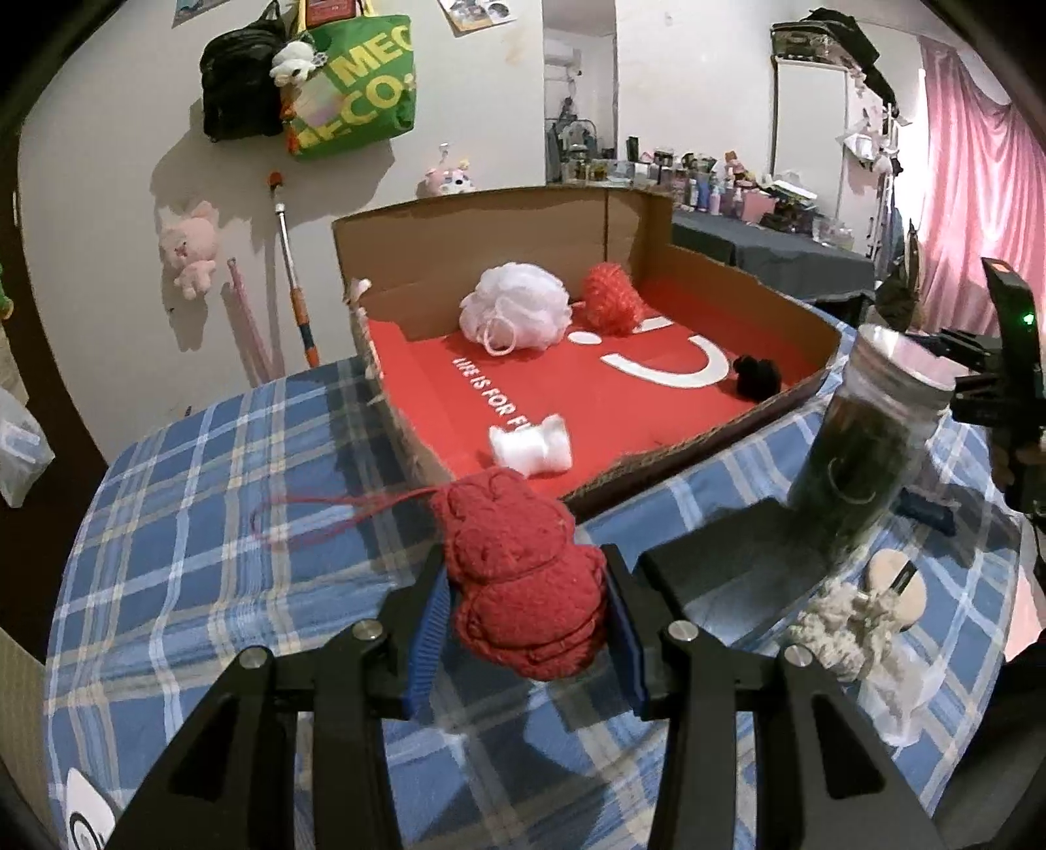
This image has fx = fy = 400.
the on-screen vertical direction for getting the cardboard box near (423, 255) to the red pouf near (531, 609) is down
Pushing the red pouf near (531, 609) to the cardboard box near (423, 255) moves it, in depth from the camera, farther
